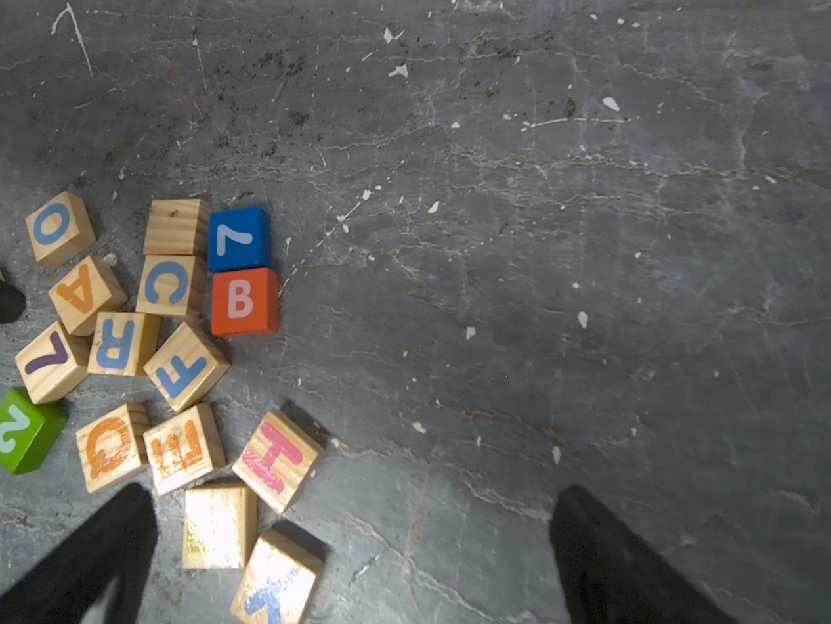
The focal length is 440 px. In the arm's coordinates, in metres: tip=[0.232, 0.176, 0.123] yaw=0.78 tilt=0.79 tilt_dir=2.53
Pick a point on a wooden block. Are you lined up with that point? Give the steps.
Wooden block: at (109, 445)
Where the gripper would land if lowered straight down: (407, 452)
Gap right in the image ~ -0.144 m
Gap up in the image ~ 0.001 m
Image right, in the arm's axes = (cos(yaw), sin(yaw)) = (cos(0.78), sin(0.78)) = (0.711, 0.703)
Image up, in the arm's axes = (-sin(yaw), cos(yaw)) = (-0.703, 0.711)
Move = gap right * image right + gap up * image up = -0.144 * (0.711, 0.703) + 0.001 * (-0.703, 0.711) = (-0.103, -0.101) m
Target = tip + move = (0.232, 0.176) + (-0.103, -0.101) = (0.129, 0.075) m
Length of the move = sqrt((-0.103)**2 + (-0.101)**2) = 0.144 m
Lined up (within 0.02 m)? 0.144 >= 0.02, so no
